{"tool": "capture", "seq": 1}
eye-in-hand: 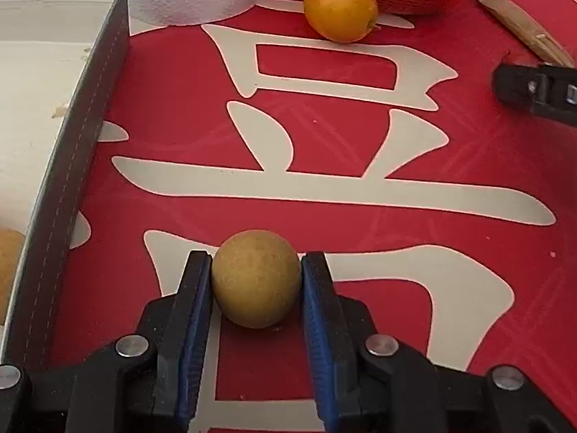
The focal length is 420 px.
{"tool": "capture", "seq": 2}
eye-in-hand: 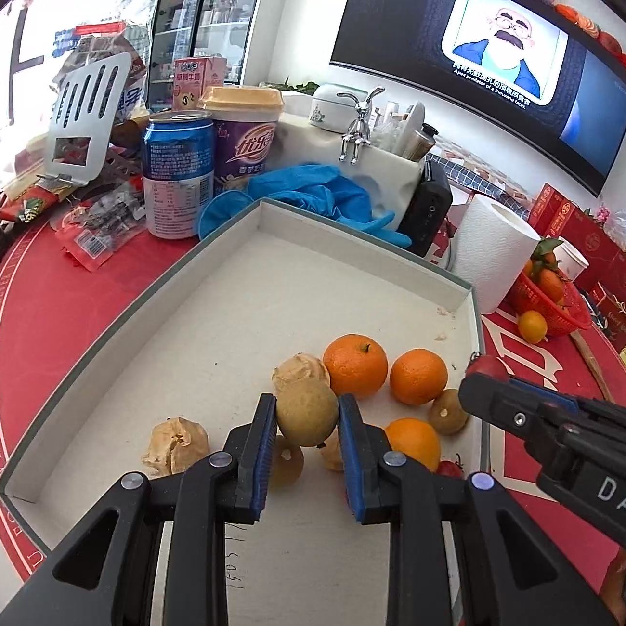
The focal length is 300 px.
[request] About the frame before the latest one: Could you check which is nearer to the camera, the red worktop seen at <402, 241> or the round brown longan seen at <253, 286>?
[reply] the round brown longan
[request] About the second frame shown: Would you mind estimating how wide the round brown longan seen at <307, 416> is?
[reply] 0.023 m
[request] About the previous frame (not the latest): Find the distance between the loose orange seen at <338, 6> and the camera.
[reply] 0.184 m
